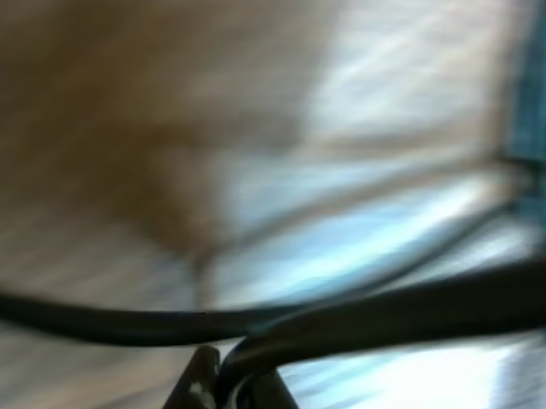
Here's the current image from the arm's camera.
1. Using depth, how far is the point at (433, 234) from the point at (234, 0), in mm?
67 millimetres
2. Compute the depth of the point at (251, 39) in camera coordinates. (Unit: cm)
9.3 centimetres
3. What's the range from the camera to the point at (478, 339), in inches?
5.2 inches
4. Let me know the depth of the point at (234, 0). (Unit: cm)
9.0 centimetres
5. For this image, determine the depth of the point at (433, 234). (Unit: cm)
11.7 centimetres
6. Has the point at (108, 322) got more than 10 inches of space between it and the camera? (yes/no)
no
